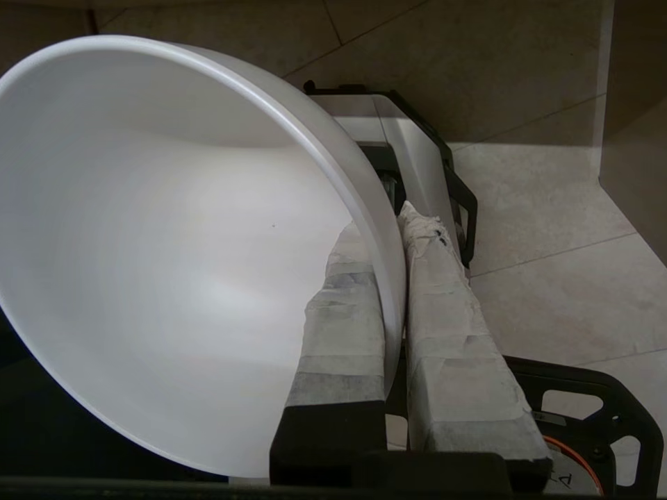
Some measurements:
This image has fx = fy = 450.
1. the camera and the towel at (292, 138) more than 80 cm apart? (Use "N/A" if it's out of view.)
N/A
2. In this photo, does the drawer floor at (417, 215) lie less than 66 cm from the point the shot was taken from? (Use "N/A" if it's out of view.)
N/A
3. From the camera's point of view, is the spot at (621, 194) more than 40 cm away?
Yes.
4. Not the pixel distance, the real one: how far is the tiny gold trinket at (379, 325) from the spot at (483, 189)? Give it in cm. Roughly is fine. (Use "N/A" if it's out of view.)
N/A
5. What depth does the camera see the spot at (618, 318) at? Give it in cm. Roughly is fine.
Close to 110 cm.
